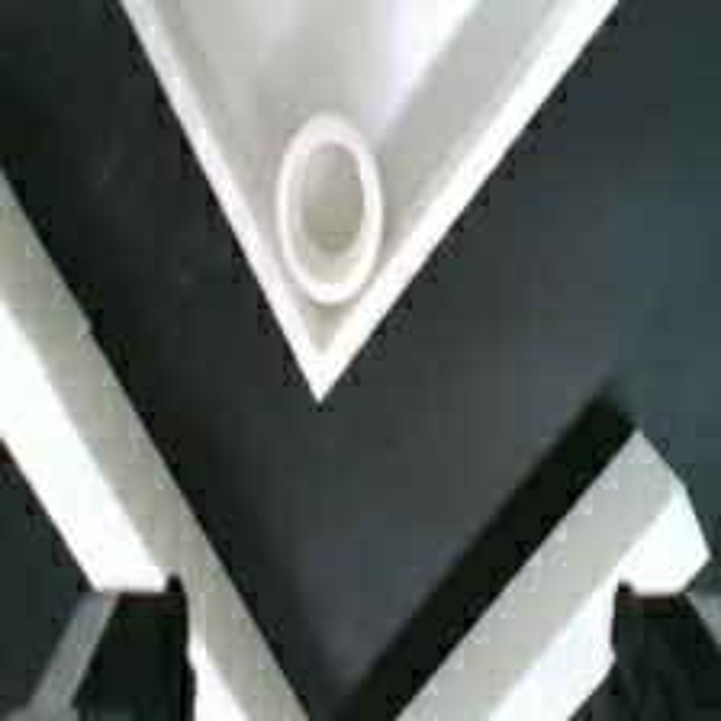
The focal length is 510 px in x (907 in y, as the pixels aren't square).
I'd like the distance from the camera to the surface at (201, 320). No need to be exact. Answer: 188 millimeters
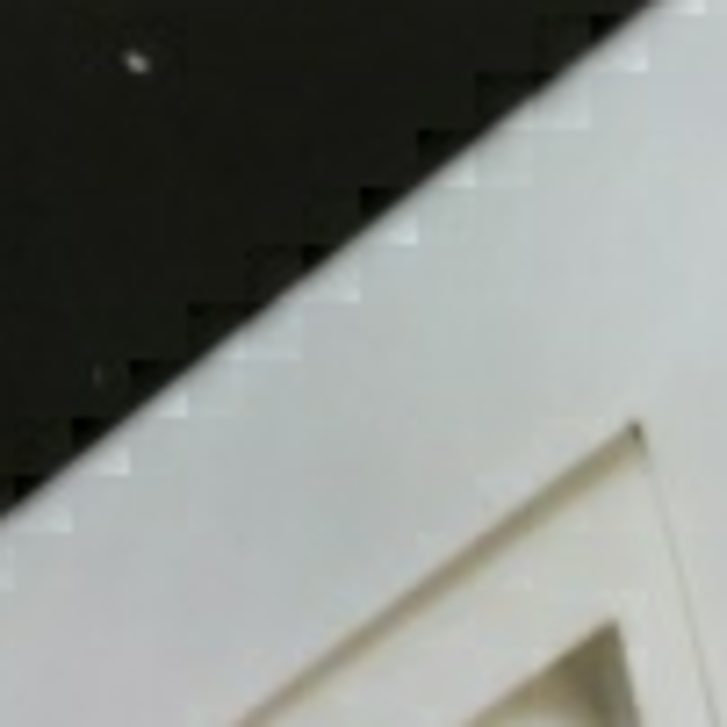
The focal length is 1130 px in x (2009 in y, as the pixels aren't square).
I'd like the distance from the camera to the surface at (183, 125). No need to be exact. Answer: 143 millimeters
